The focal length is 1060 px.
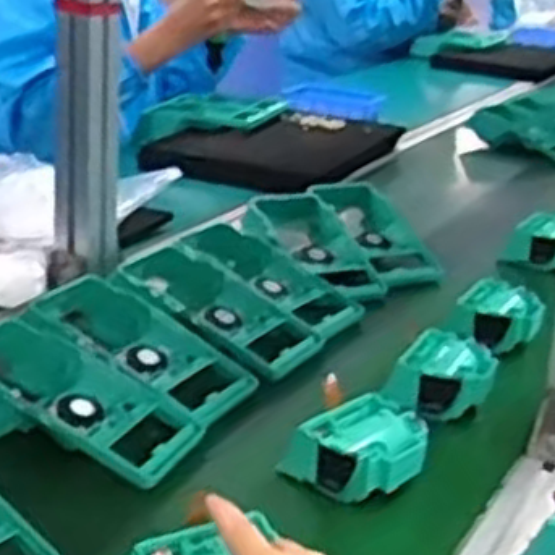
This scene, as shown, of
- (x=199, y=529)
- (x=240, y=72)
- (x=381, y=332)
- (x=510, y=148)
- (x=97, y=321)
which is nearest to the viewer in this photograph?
(x=199, y=529)

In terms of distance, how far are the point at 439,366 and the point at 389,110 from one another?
5.334ft

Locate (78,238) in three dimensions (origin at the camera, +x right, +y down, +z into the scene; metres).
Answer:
(-0.174, -0.034, 0.930)

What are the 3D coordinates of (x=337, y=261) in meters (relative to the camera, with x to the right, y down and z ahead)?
(0.057, -0.016, 1.021)

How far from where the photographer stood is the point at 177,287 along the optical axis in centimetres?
94.0

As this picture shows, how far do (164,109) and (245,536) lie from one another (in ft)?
3.361

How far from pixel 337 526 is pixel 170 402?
156mm

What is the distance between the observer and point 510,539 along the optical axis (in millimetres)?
641

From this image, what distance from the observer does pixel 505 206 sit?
1572 mm

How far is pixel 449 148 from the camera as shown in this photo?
5.163ft

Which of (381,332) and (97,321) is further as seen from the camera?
(381,332)

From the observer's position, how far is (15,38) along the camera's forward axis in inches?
52.99

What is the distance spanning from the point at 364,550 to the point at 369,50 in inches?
70.26

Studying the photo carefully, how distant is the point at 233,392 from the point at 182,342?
70 mm

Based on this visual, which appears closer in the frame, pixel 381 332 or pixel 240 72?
pixel 381 332

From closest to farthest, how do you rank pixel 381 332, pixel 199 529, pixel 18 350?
1. pixel 199 529
2. pixel 18 350
3. pixel 381 332

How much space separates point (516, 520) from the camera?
25.70 inches

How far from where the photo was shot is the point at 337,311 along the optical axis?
0.942 meters

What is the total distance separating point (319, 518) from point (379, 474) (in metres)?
0.049

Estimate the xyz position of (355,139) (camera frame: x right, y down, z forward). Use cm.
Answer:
(11.4, -20.2, 154.8)

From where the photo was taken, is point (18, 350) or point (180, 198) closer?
point (18, 350)

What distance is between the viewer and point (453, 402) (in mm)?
778

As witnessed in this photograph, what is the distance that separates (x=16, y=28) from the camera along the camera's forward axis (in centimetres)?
133.7
